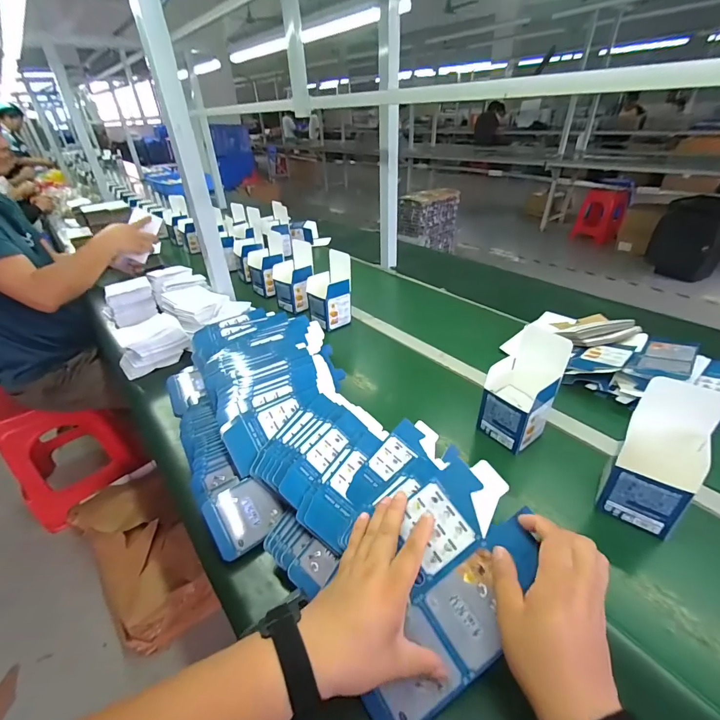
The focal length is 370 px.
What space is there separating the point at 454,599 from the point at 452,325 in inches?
43.73

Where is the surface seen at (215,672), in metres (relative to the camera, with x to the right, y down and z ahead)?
(-0.113, 0.243, 0.285)

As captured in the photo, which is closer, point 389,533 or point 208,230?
point 389,533

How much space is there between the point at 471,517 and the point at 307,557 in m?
0.20

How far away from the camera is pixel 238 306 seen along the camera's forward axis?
0.89m

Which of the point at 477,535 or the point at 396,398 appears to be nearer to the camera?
the point at 477,535

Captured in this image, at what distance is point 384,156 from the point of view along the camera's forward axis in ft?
3.63

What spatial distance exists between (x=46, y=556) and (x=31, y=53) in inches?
82.56

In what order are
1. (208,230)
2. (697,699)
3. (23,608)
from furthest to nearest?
(23,608) > (208,230) > (697,699)

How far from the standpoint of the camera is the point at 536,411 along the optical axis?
580mm

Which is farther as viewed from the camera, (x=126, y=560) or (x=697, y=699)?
(x=126, y=560)

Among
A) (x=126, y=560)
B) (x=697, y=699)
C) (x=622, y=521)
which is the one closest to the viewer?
(x=697, y=699)

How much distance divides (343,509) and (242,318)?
0.53 m

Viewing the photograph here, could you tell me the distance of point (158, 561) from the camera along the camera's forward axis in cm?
100.2

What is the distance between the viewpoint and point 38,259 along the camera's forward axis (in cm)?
107.8

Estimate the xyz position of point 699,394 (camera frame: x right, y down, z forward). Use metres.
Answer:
(0.406, 0.041, 0.437)

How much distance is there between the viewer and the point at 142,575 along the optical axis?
990mm

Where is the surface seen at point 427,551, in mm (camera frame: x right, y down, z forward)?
(72, 204, 390)

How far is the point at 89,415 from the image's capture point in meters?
1.28

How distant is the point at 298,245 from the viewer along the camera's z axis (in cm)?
106.6

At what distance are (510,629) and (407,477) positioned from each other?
20.4 centimetres

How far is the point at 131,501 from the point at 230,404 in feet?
2.76

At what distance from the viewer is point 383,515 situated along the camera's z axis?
1.319ft
